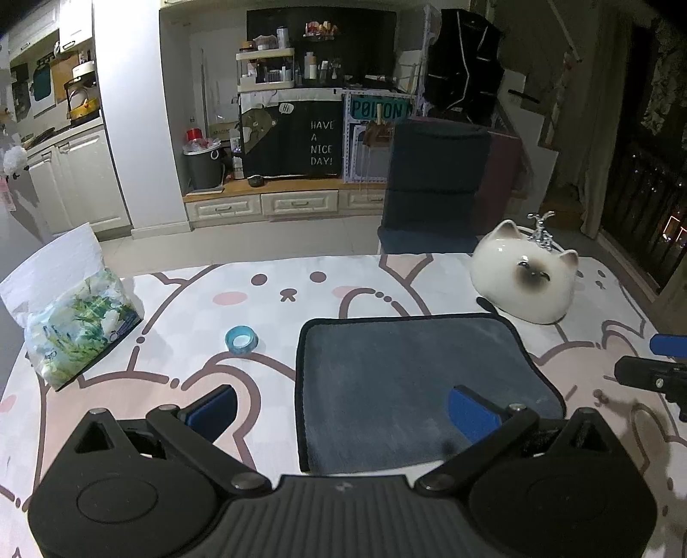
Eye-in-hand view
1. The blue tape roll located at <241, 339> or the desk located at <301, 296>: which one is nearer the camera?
The blue tape roll.
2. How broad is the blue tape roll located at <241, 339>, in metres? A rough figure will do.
0.04 metres.
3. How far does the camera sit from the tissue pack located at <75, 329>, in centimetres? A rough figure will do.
31 centimetres.
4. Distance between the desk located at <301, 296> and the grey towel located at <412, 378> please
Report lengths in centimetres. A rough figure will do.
19 centimetres.
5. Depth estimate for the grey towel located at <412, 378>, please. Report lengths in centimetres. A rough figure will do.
35 centimetres.
